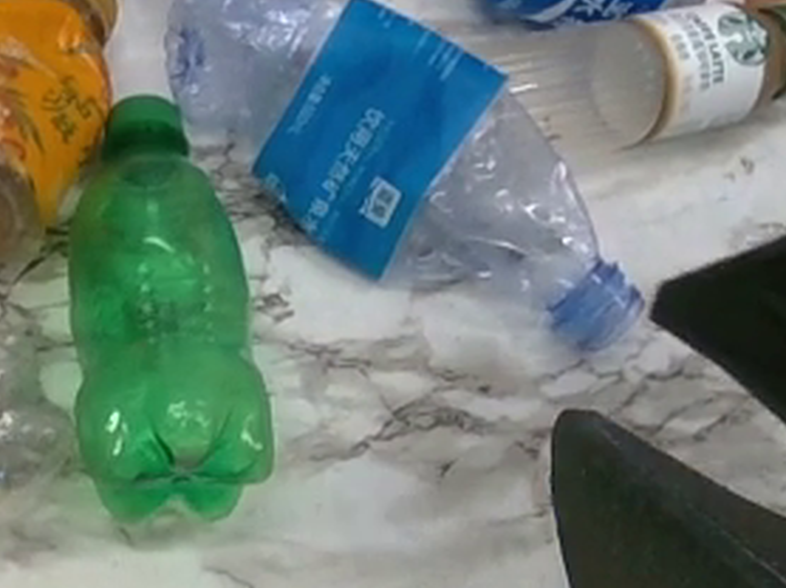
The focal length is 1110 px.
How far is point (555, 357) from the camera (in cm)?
42.6
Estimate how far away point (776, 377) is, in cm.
28.4
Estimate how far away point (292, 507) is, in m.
0.381
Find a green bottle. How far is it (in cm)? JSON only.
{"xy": [176, 414], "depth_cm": 31.9}
